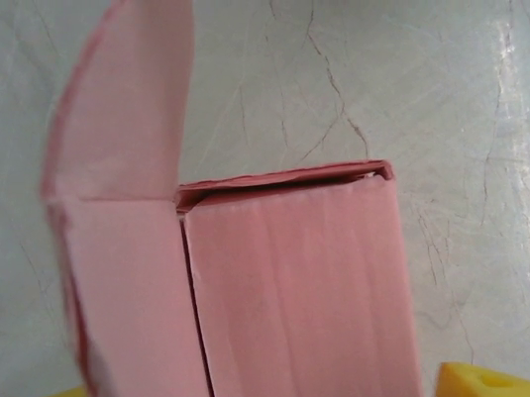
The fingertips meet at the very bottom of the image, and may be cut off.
Please estimate the fingertips' distance from the paper box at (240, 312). Reply in plain English.
About 0.036 meters straight-line.
